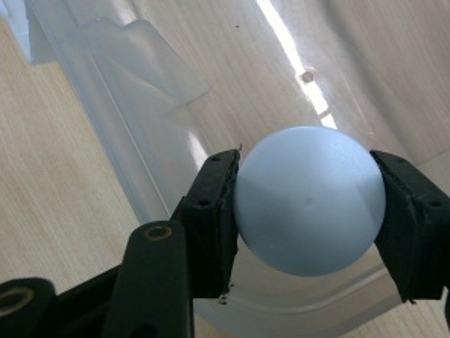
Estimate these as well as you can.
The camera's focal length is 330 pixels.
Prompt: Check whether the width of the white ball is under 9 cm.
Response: yes

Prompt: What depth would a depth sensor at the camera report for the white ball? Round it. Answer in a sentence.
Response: From the lens, the white ball is about 8 cm away.

